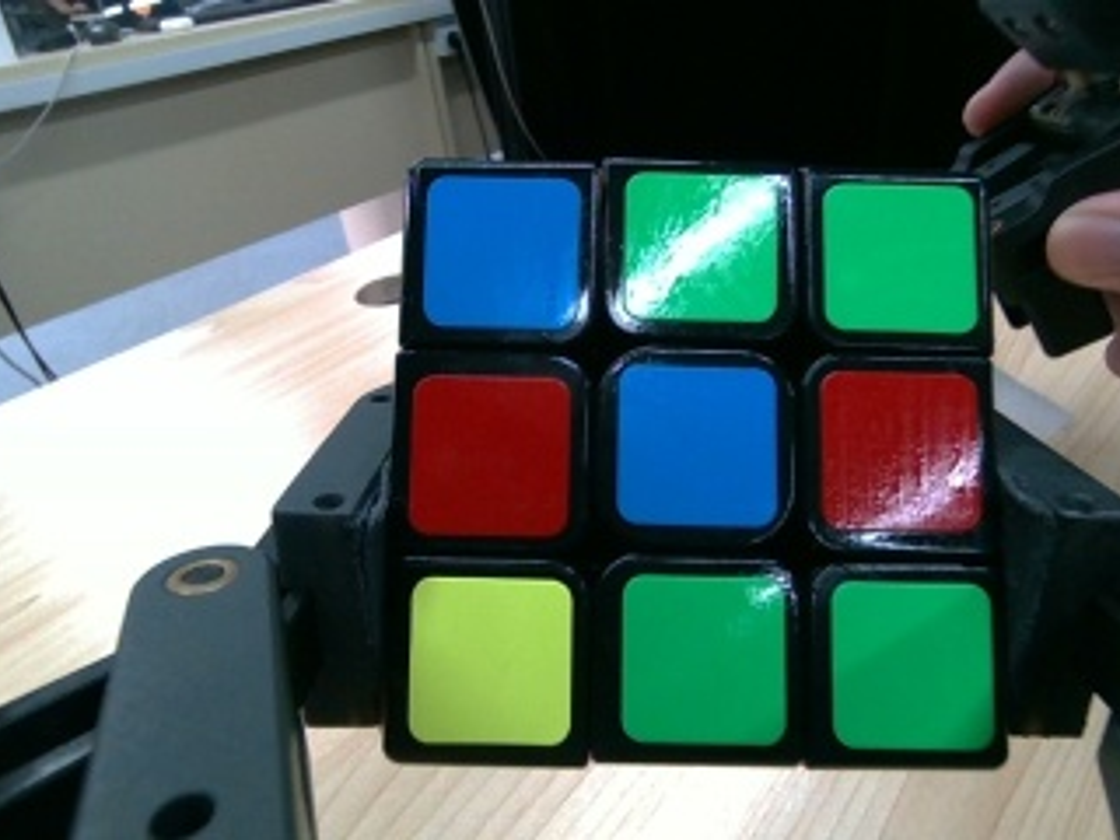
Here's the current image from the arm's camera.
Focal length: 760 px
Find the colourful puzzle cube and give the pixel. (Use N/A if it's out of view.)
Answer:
(701, 467)
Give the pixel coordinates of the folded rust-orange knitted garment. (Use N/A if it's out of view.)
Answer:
N/A
